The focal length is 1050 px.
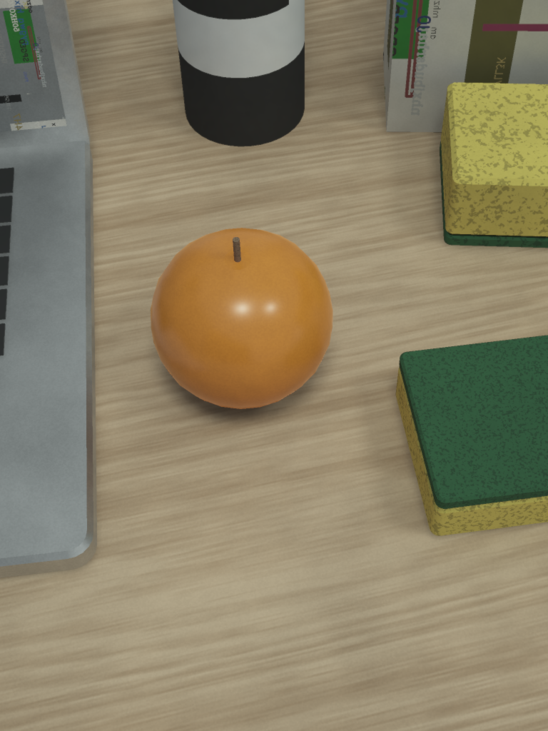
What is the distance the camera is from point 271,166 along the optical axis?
49.8 cm

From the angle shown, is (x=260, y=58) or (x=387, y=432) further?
(x=260, y=58)

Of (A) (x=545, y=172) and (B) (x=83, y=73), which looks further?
(B) (x=83, y=73)

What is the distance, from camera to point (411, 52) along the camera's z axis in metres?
0.474

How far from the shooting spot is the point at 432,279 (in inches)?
17.75

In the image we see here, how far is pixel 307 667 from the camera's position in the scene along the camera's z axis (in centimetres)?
34.5

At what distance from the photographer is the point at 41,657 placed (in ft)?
1.148

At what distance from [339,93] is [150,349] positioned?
18.5 cm

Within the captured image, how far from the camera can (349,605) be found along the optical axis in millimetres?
359

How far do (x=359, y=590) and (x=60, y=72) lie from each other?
26.7 centimetres

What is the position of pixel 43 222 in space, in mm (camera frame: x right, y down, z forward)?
(-101, -63, 461)

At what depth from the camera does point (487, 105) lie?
46.2 centimetres

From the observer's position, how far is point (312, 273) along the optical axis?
1.256 ft

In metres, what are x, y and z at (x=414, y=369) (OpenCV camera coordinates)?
(0.052, 0.001, 0.388)

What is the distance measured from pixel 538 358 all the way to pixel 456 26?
16.5cm

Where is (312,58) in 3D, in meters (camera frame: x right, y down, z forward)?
(0.020, -0.161, 0.549)

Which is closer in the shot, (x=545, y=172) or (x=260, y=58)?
(x=545, y=172)

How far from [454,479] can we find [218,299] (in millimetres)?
102

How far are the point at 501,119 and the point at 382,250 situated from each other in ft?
0.250

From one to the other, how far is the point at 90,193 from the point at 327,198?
0.108 metres

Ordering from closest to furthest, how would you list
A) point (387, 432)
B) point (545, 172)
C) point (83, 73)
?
point (387, 432) → point (545, 172) → point (83, 73)

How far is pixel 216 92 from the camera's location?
48.5cm

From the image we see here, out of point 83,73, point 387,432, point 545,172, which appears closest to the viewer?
point 387,432
